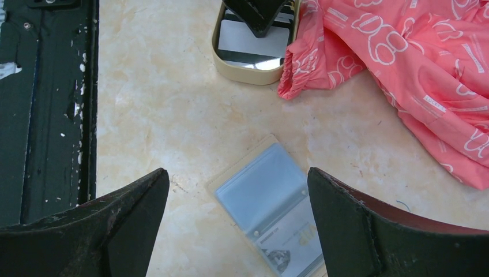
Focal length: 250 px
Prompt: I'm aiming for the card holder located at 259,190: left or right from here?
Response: Right, that's it.

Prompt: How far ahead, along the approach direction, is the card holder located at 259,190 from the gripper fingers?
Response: 61 millimeters along the approach axis.

